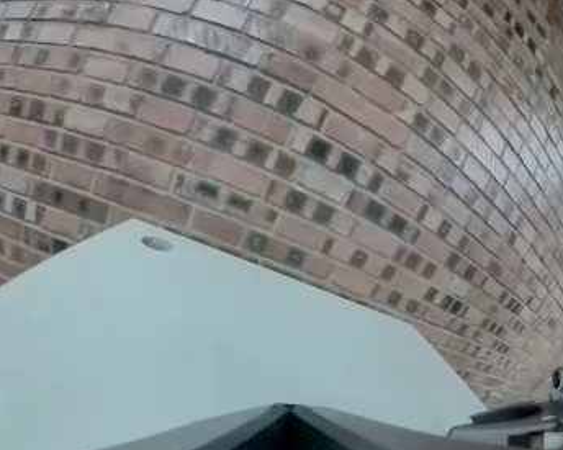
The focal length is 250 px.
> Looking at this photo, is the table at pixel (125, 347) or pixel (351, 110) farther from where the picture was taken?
pixel (351, 110)
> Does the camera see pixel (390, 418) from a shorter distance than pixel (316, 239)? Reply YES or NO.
YES
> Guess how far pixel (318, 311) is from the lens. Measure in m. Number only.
0.448
